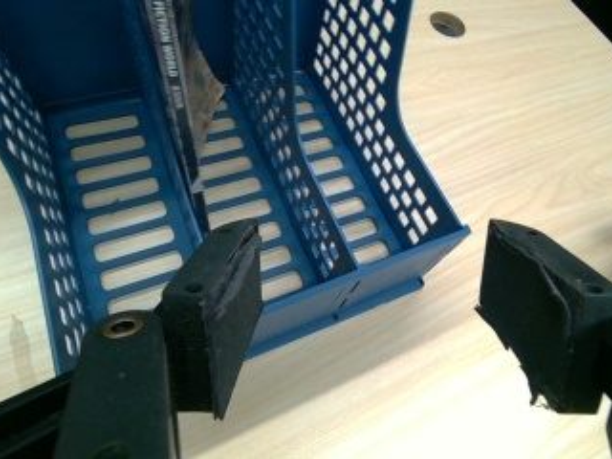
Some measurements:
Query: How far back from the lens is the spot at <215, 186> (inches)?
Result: about 14.4 inches
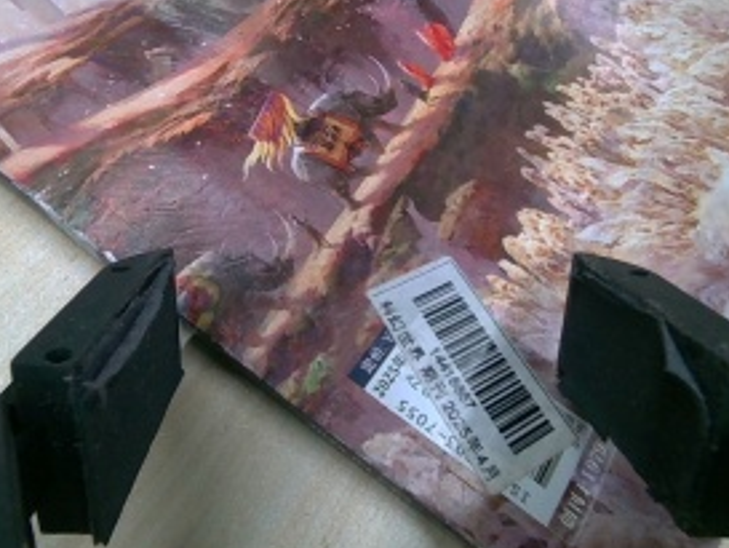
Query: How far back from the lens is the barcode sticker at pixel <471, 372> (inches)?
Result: about 4.9 inches
